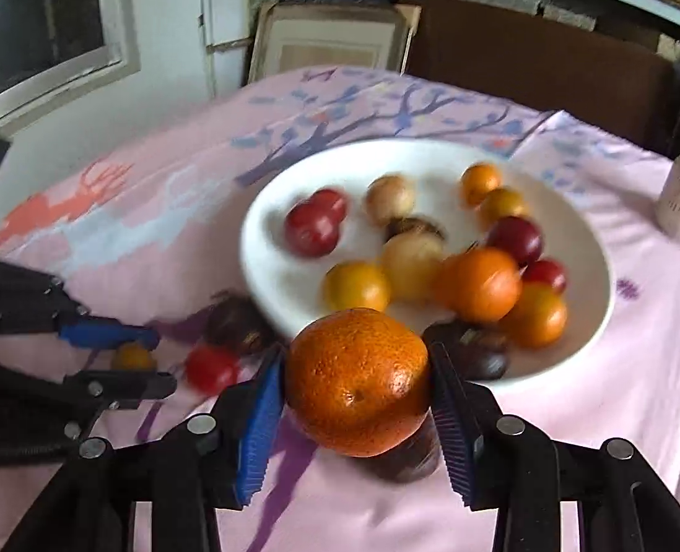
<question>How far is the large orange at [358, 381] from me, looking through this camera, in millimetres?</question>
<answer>roughly 102 millimetres</answer>
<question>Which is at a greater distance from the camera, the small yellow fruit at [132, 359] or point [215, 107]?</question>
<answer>point [215, 107]</answer>
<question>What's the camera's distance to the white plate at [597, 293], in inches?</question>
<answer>roughly 8.1 inches</answer>
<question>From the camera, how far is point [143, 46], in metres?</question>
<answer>roughly 1.015 metres</answer>
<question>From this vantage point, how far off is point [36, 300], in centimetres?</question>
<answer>roughly 15.3 centimetres</answer>
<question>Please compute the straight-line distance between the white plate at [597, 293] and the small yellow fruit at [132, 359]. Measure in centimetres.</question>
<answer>roughly 27.9 centimetres</answer>
